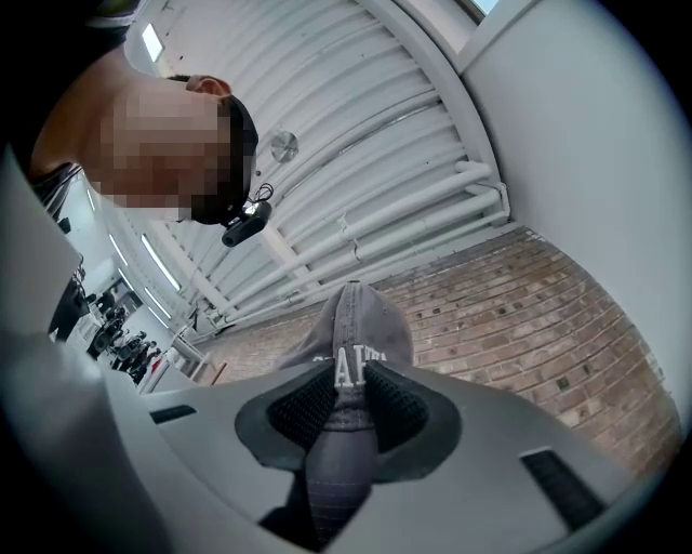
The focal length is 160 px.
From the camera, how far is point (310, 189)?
132.6 cm

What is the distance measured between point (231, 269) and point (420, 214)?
2.508 m

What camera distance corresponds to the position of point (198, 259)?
214.6 cm

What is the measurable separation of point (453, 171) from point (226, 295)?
3607mm

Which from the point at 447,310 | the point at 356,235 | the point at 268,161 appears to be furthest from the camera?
the point at 268,161

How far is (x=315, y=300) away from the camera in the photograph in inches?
62.50

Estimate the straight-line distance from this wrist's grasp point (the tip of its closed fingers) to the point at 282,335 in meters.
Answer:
1.525

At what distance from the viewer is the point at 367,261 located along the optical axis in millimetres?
1259

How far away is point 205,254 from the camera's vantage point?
205.0 centimetres

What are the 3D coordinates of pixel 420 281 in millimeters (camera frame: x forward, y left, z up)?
(1008, -473, -13)

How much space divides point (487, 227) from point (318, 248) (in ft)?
4.202

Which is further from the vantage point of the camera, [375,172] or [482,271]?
[375,172]

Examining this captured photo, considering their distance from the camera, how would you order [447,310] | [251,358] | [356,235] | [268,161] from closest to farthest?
[447,310], [356,235], [268,161], [251,358]

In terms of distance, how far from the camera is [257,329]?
187.6cm

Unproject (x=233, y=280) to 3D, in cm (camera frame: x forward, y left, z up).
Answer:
(225.9, 180.2, -1.5)

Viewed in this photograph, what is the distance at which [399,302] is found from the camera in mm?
973

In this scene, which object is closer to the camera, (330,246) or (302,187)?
(330,246)

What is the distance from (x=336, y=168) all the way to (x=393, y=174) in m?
0.460

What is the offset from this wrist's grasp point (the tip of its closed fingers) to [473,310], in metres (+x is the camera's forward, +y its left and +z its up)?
(0.535, -0.591, -0.087)

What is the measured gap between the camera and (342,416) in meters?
0.097

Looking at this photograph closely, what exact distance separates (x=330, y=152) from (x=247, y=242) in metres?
1.403

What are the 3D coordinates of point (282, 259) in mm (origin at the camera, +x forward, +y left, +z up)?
(1586, 659, 211)

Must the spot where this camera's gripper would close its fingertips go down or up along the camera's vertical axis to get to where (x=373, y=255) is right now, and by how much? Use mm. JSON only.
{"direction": "up", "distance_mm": 220}

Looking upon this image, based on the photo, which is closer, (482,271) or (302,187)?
(482,271)

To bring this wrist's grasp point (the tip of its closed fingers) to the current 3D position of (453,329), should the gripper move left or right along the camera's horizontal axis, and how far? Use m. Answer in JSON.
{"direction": "right", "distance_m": 0.481}

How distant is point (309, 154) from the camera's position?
1.143 m

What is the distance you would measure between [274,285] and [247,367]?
100.7 cm
